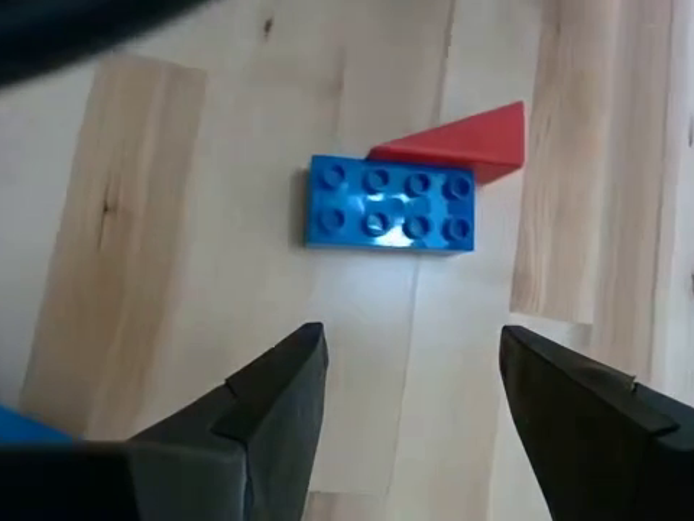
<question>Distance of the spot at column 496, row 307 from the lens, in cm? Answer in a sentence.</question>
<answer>The spot at column 496, row 307 appears at a camera distance of 20.2 centimetres.</answer>
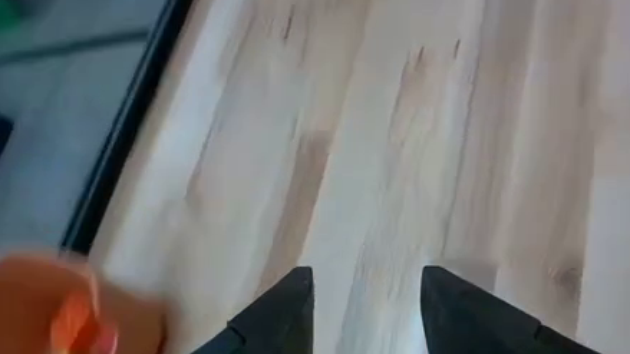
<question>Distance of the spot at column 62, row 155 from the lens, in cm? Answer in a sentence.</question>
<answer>The spot at column 62, row 155 appears at a camera distance of 214.9 centimetres.</answer>
